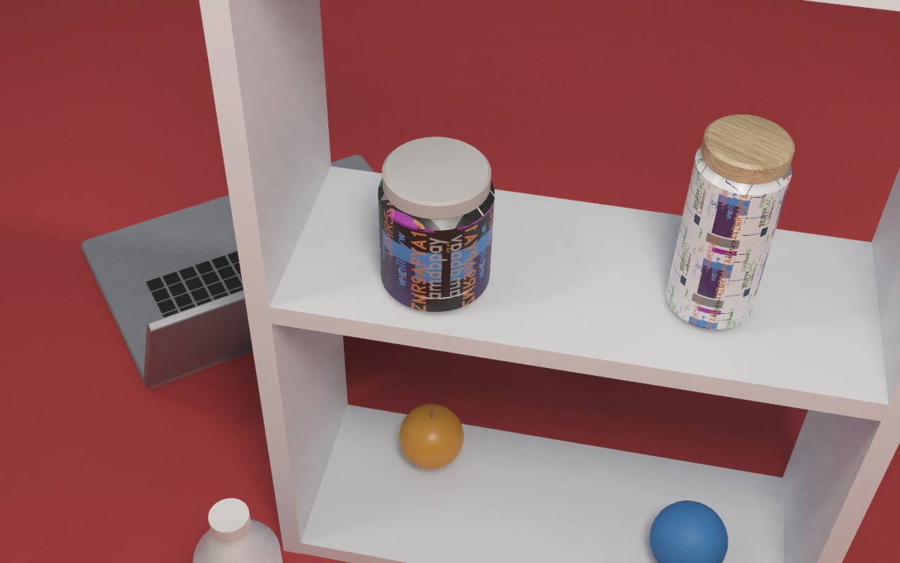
[request] Camera distance of the point at column 827, row 35?
(A) 1.66 m
(B) 3.62 m
[reply] (A)
[request] Distance between the point at column 823, row 18 and the jar at column 729, row 220 please
(A) 0.21 m
(B) 0.36 m
(C) 1.11 m
(D) 0.63 m
[reply] (C)
[request] How much is the distance from the ball at column 688, row 534 to the point at column 780, row 400?
(A) 0.46 m
(B) 0.23 m
[reply] (B)
